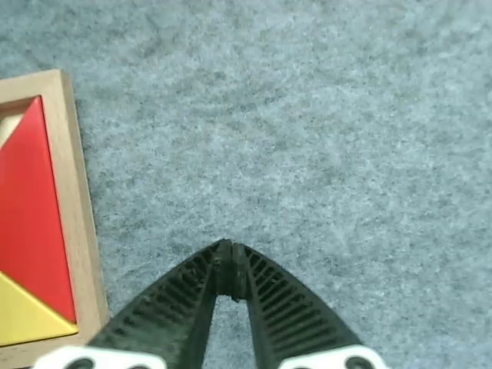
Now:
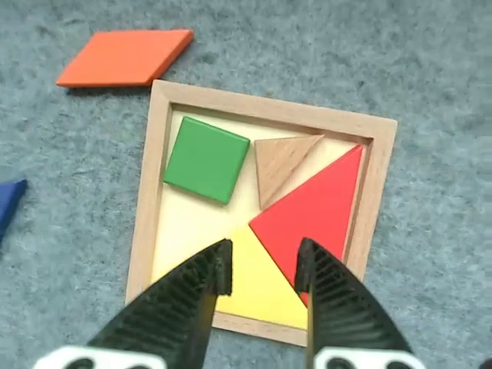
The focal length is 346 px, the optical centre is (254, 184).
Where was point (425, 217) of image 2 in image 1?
[142, 158]
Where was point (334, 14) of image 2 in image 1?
out of view
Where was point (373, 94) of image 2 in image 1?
[43, 57]
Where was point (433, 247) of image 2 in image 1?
[162, 186]
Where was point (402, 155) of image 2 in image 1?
[93, 104]
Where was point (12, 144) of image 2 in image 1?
out of view
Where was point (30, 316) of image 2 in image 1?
out of view
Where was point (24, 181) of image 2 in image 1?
out of view
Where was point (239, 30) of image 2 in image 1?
out of view
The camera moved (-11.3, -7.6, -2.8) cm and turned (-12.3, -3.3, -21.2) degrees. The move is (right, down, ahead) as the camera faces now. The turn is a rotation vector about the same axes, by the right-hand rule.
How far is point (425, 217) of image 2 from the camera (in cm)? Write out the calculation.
Same point in image 1: (142, 158)
Lens distortion: small
Corrected for the turn = (142, 158) rotated by (12.3, 3.3, 21.2) degrees = (189, 46)
Disparity in x = 189 - 425 = -236 px
Pixels from centre = 189 - 254 = -65 px
Depth = (focal length * move right - pixels from centre * move ahead) / disparity = (346 * (-11.3) - (-65) * (-2.8)) / (-236) = (-3909.8 - 182) / (-236) = -4091.8 / (-236) = 17.3 cm
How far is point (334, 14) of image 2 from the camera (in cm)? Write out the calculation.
Same point in image 1: out of view, so can't triangulate
Depth ~ 17.0 cm
